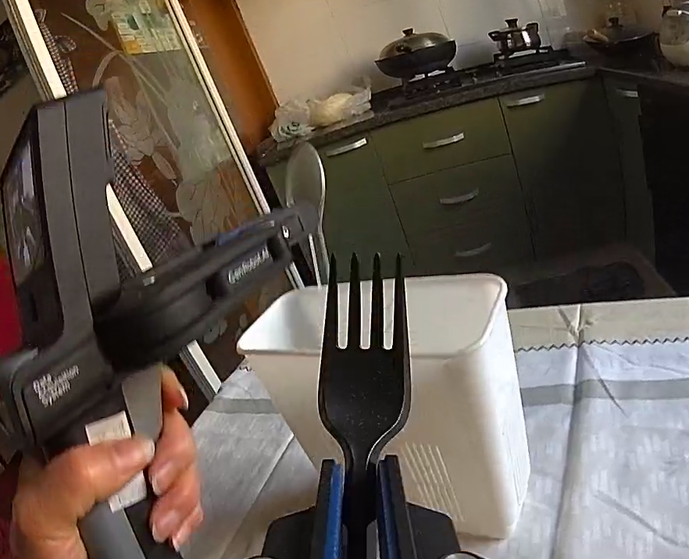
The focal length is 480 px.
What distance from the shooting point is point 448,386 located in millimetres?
200

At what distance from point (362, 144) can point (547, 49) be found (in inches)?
34.83

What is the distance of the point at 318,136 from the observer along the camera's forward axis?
1668 mm

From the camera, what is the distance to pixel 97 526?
0.146 metres

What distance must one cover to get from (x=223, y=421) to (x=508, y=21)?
183.6 cm

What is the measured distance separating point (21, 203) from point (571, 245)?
189.5 cm

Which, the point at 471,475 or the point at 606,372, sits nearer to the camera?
the point at 471,475

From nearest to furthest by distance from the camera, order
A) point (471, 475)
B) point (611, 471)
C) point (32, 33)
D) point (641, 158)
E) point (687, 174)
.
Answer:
point (471, 475) → point (611, 471) → point (32, 33) → point (687, 174) → point (641, 158)

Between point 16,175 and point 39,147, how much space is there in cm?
4.1

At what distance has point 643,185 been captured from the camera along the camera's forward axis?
1.398 m

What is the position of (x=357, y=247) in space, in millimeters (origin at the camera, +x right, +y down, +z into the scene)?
(49, -126, 1861)

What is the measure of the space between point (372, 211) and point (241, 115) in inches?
25.00

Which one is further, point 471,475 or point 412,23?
point 412,23

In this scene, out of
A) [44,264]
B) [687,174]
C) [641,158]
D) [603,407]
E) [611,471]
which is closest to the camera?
[44,264]

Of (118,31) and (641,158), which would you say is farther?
(641,158)

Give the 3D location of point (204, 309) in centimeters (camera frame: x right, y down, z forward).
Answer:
(-4.6, 0.9, 15.2)

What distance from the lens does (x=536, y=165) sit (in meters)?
1.624

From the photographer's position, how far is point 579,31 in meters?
1.801

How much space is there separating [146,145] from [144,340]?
3.622ft

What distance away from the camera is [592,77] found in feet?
4.683

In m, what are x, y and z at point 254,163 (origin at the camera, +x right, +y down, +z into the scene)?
(-0.328, -0.433, 1.724)

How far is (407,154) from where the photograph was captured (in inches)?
65.76

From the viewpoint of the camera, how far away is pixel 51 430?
12.2 centimetres
